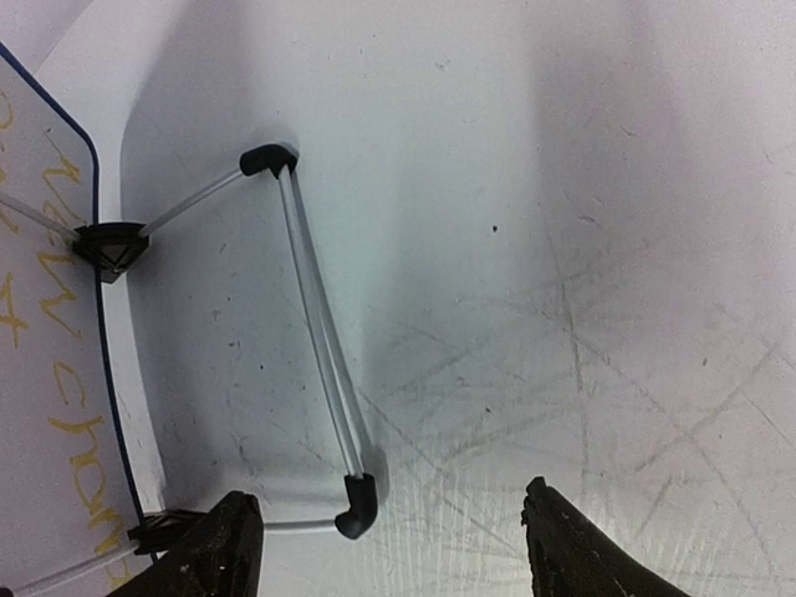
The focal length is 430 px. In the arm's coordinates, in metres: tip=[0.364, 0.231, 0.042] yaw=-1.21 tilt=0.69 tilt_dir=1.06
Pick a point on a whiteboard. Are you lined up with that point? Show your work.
Whiteboard: pixel (70, 504)
Where the gripper would land if lowered vertically: (461, 457)
Offset right in the image ≈ -0.128 m
Offset up in the image ≈ -0.028 m
Image right, in the arm's axes = (cos(yaw), sin(yaw)) = (cos(-1.21), sin(-1.21)) = (0.353, -0.936)
Image up, in the arm's axes = (-sin(yaw), cos(yaw)) = (0.936, 0.353)
Move = offset right × image right + offset up × image up = -0.128 × (0.353, -0.936) + (-0.028) × (0.936, 0.353) = (-0.071, 0.110) m
New position = tip + move = (0.364, 0.231) + (-0.071, 0.110) = (0.293, 0.341) m
Length of the move = √((-0.071)² + 0.110²) = 0.131 m
Lined up (within 0.02 m)? 0.131 ≥ 0.02, so no
